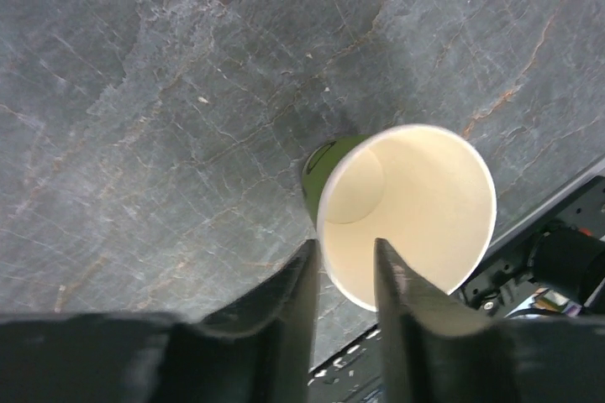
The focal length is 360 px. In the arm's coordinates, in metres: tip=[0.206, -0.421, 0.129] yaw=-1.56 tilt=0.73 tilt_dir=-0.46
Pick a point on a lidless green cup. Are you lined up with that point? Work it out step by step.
Lidless green cup: pixel (397, 184)
Spot straight below the gripper: (283, 192)
Gap right in the picture ≈ 0.069 m
Gap up in the picture ≈ 0.007 m
Picture right, in the arm's axes = (cos(yaw), sin(yaw)) = (cos(-1.56), sin(-1.56)) = (0.011, -1.000)
Picture up, in the arm's axes = (-sin(yaw), cos(yaw)) = (1.000, 0.011)
Move = gap right × picture right + gap up × picture up = 0.069 × (0.011, -1.000) + 0.007 × (1.000, 0.011) = (0.008, -0.069) m
Target = tip + move = (0.206, -0.421) + (0.008, -0.069) = (0.214, -0.490) m
Length of the move = √(0.008² + (-0.069)²) = 0.069 m
Lined up (within 0.02 m)? 0.069 ≥ 0.02, so no
